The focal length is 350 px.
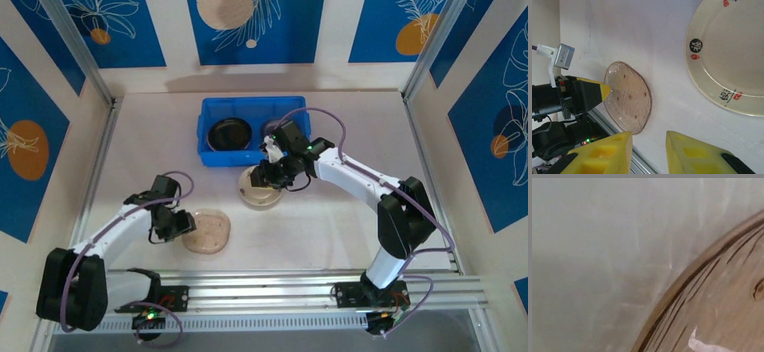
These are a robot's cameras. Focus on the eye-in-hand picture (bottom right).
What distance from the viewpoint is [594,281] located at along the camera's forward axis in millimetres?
91

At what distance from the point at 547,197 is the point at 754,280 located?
6.3cm

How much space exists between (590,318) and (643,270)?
0.064ft

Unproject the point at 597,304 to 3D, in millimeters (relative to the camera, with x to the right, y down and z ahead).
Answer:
(-14, 11, 93)

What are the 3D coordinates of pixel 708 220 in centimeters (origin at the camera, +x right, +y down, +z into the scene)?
(1.6, -1.2, 9.5)

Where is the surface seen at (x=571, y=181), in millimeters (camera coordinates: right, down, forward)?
(-18, -20, 82)

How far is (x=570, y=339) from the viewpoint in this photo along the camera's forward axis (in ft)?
0.31

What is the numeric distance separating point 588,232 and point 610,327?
0.03 m

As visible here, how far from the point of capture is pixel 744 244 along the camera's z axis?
100 mm

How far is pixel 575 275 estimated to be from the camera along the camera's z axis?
8.9cm

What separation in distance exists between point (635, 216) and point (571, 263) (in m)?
0.02

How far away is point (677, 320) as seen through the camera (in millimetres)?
102

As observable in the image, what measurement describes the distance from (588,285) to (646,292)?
0.02 m

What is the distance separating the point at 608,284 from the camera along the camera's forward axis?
0.303ft

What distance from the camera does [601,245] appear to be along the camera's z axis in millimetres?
89

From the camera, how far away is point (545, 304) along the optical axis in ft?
0.29

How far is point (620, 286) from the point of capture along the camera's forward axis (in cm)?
9.4
